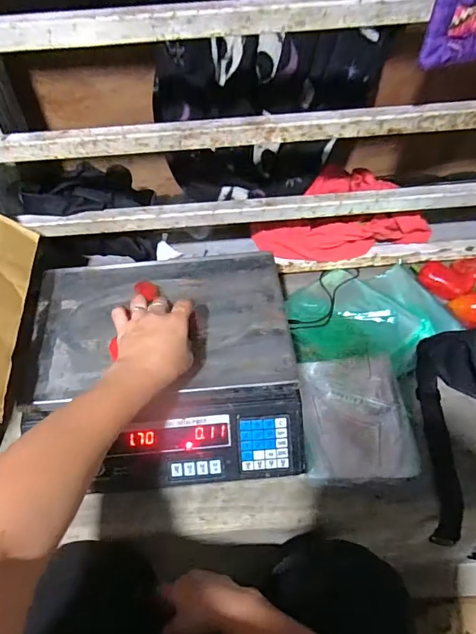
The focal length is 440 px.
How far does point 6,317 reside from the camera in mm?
492

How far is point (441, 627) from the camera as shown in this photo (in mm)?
776

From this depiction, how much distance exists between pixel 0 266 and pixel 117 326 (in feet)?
0.596

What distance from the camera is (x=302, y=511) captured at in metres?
0.523

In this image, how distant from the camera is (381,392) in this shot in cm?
61.5

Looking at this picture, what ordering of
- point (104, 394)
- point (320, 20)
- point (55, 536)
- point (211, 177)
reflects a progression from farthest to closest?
point (211, 177), point (320, 20), point (104, 394), point (55, 536)

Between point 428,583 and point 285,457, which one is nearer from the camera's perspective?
point 285,457

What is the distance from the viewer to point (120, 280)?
1.998ft

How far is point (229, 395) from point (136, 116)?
1.737 ft

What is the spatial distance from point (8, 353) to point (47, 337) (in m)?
0.076

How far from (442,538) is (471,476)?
8.5 centimetres

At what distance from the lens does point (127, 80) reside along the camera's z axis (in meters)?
0.733

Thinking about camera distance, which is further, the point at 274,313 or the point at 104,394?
the point at 274,313

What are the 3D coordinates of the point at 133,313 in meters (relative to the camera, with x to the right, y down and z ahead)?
(-0.114, -0.003, 0.475)

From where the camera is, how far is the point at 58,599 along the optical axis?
43.3 centimetres

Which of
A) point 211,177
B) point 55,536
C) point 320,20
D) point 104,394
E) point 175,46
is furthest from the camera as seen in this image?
point 211,177

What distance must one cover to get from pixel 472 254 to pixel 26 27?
2.308 feet

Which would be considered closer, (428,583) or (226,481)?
(226,481)

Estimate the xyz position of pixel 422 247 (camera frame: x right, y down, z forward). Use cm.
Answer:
(30.5, -11.2, 76.7)

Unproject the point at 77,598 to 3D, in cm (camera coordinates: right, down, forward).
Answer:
(-17.3, 30.4, 44.1)

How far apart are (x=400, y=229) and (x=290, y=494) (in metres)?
0.458

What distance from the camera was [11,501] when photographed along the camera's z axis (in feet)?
0.861

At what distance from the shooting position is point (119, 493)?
1.768ft
